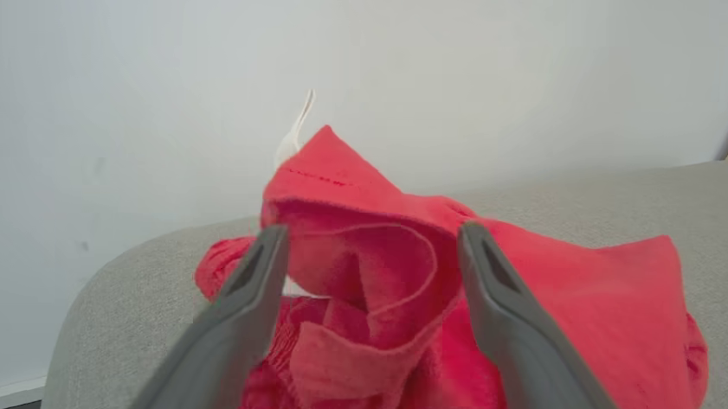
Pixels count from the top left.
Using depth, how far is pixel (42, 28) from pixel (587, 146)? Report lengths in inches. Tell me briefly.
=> That's roughly 27.6 in.
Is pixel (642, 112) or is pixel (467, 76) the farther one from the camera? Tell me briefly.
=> The more distant is pixel (642, 112).
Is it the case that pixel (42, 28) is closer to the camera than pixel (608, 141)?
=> Yes
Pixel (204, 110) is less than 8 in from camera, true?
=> No
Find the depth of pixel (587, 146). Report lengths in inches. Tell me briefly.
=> Somewhere near 26.1 in.
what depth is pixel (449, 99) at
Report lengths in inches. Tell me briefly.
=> Close to 22.1 in.
